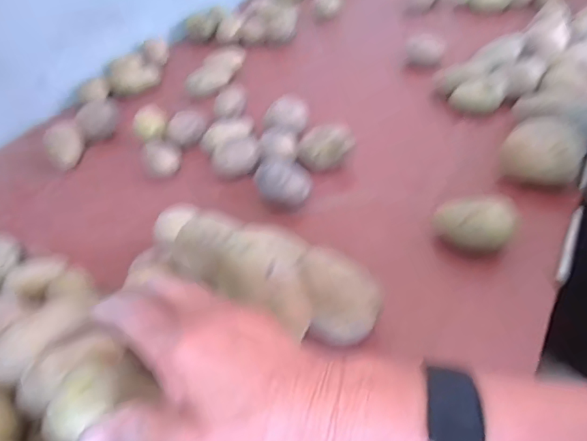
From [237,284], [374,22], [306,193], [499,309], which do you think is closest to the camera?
[237,284]

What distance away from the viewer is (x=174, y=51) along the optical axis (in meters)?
0.932

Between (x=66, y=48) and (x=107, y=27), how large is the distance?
3.48 inches

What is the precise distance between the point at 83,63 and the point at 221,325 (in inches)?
30.31

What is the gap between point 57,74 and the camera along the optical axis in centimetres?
83.9

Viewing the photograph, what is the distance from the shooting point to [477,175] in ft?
1.971

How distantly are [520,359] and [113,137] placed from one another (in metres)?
0.618

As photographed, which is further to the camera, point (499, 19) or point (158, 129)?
point (499, 19)

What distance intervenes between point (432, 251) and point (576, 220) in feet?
0.486

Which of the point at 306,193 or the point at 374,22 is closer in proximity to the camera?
the point at 306,193

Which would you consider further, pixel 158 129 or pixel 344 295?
pixel 158 129

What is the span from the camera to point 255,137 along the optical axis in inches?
25.05

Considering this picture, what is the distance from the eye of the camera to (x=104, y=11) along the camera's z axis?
887 millimetres

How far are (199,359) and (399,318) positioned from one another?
10.11 inches

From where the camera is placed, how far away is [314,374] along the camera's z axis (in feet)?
0.788

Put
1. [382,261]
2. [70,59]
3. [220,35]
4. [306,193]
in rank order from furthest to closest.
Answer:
[220,35] → [70,59] → [306,193] → [382,261]

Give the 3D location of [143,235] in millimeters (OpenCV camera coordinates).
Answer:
(-180, 18, 592)

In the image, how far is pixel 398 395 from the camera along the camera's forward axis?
0.231m

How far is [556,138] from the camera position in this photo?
0.555m

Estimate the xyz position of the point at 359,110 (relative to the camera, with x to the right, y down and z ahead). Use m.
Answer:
(0.102, -0.172, 0.771)

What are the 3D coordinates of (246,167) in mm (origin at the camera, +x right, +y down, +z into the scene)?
(-60, -67, 623)

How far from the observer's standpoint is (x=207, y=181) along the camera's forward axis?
25.20 inches

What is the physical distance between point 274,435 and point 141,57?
0.797 m
